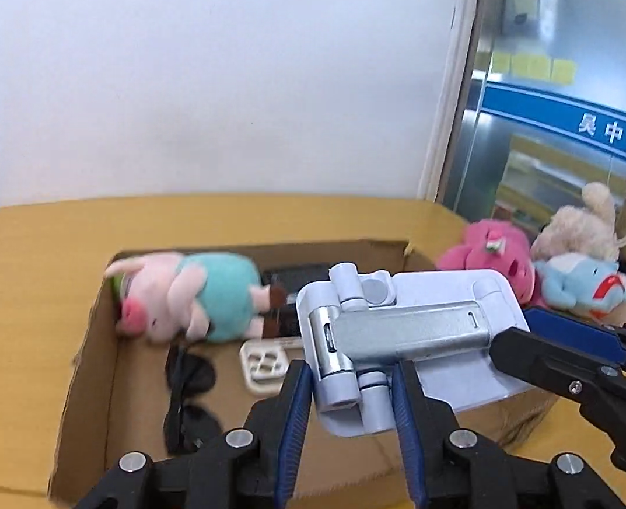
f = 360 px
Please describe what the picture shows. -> A robotic gripper holds a pale folding stand in front of an open cardboard box containing a plush toy, sunglasses and other items, with more plush toys to the right on a wooden table.
In terms of depth, which comes first from the camera: the pink pig plush at (x=185, y=296) or pixel (x=490, y=467)? -> pixel (x=490, y=467)
need distance the pale blue-grey folding phone stand at (x=408, y=337) to the open cardboard box at (x=81, y=430)
Use millimetres. -> approx. 258 mm
Tell me if the pale blue-grey folding phone stand at (x=408, y=337) is nearer to the camera than 62 mm. True or false? -> false
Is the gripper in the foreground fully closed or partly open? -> Partly open, gripping an object.
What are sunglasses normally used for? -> They are normally used to shield the eyes from bright sunlight.
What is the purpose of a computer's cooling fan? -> It moves air through the computer to keep its components from overheating.
